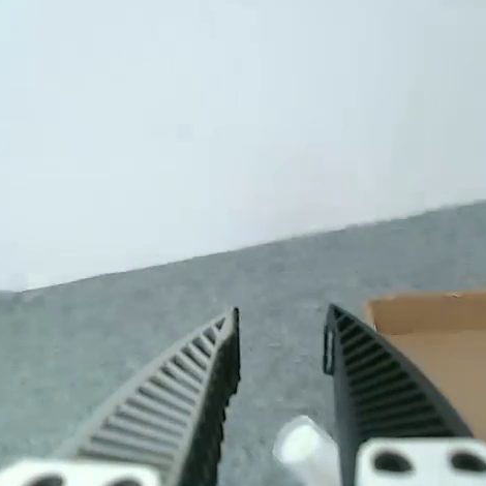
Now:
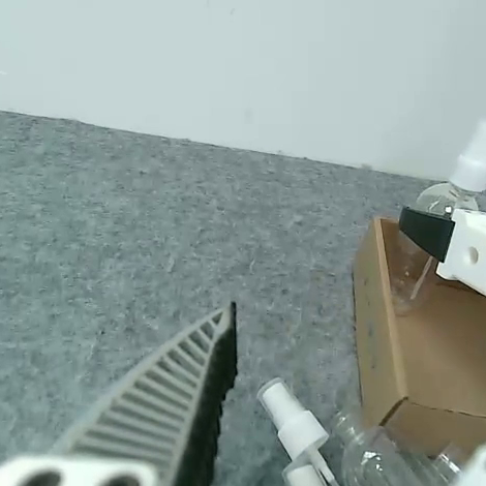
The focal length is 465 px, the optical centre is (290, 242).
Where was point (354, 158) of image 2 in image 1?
[343, 218]
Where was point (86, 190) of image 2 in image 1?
[132, 340]
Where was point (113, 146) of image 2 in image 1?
[141, 286]
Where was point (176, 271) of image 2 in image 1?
hidden
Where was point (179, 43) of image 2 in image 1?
[167, 189]
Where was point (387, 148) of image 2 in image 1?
[369, 201]
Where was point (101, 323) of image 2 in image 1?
hidden
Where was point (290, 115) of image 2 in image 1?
[276, 206]
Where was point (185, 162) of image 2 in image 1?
[202, 279]
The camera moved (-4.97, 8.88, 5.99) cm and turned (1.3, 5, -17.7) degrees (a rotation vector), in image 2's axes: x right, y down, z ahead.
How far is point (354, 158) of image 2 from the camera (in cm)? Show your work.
Same point in image 1: (343, 218)
Lens distortion: small
With the camera's turn undone = (343, 218) rotated by (-1.3, -5, 17.7) degrees = (306, 239)
Disparity in y = 239 - 158 = 81 px
Pixels from centre = 239 - 242 = -3 px
Depth = (focal length × move down - pixels from centre × move ahead) / disparity = (465 × 8.88 - (-3) × 5.99) / 81 = (4129.2 - (-17.97)) / 81 = 4147.17 / 81 = 51.2 cm
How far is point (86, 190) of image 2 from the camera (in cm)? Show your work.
Same point in image 1: (132, 340)
Lens distortion: small
With the camera's turn undone = (132, 340) rotated by (-1.3, -5, 17.7) degrees = (60, 293)
Disparity in y = 293 - 190 = 103 px
Pixels from centre = 293 - 242 = 51 px
Depth = (focal length × move down - pixels from centre × move ahead) / disparity = (465 × 8.88 - 51 × 5.99) / 103 = (4129.2 - 305.49) / 103 = 3823.71 / 103 = 37.1 cm
